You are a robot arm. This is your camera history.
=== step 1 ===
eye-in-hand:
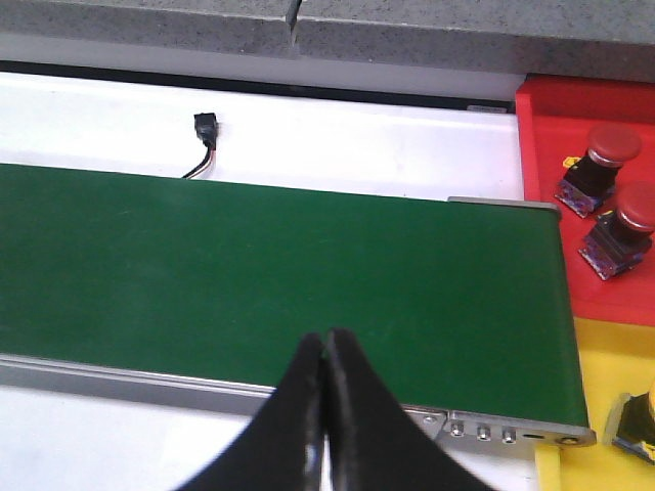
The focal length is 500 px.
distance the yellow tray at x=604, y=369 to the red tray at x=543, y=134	23.1 centimetres
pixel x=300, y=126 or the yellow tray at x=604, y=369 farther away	pixel x=300, y=126
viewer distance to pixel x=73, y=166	48.5 centimetres
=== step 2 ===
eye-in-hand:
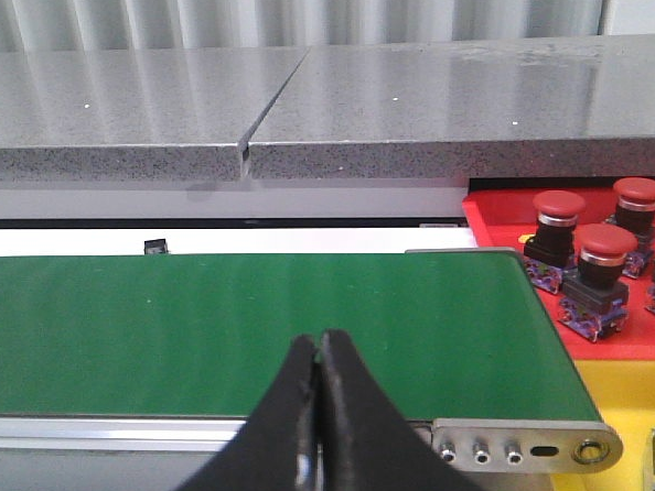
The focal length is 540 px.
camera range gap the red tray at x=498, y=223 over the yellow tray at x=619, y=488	25.4 centimetres
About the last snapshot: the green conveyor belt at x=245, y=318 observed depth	31.9 centimetres
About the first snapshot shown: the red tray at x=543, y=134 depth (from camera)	48.7 centimetres
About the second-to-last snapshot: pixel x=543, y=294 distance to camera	32.1 centimetres
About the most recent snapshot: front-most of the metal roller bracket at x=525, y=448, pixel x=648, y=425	the metal roller bracket at x=525, y=448
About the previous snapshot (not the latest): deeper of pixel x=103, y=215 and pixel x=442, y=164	pixel x=442, y=164
